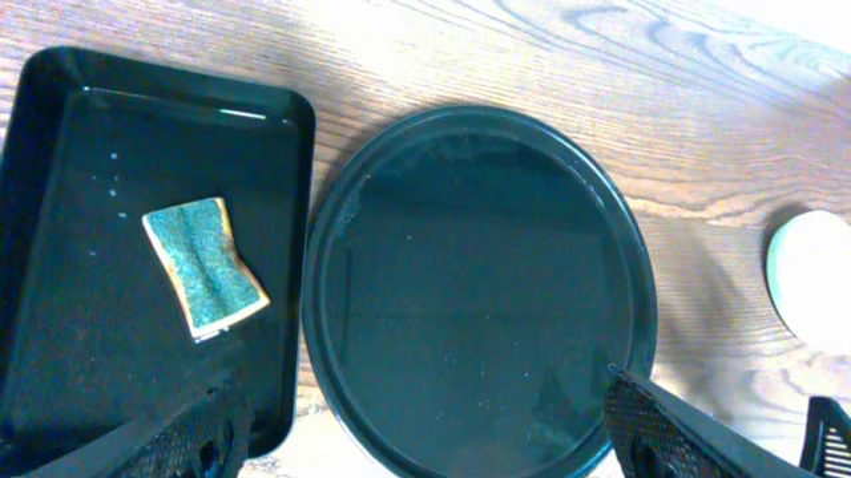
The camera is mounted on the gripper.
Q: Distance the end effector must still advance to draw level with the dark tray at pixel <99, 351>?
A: approximately 15.7 cm
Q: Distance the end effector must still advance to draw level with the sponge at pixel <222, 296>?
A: approximately 18.2 cm
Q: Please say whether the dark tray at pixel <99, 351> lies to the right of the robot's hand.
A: no
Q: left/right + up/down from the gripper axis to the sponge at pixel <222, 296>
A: left 14.4 cm, down 9.6 cm
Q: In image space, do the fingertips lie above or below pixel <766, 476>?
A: above
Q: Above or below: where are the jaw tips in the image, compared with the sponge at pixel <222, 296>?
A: below
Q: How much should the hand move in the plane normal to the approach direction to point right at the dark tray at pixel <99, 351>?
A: left 22.5 cm, down 12.5 cm
